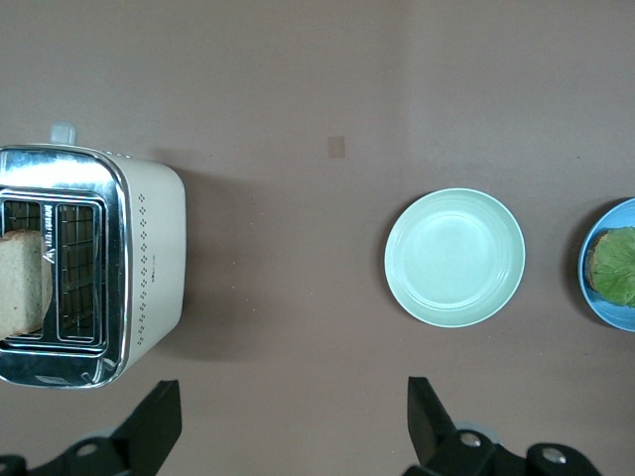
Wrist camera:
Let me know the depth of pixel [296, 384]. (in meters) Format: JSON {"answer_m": 0.584}
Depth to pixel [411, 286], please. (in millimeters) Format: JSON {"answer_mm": 556}
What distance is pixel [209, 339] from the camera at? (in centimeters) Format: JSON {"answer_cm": 57.6}
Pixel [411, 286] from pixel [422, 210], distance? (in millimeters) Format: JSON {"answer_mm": 110}
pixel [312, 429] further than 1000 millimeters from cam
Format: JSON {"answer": false}
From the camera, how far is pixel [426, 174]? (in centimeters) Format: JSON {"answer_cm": 54.6}
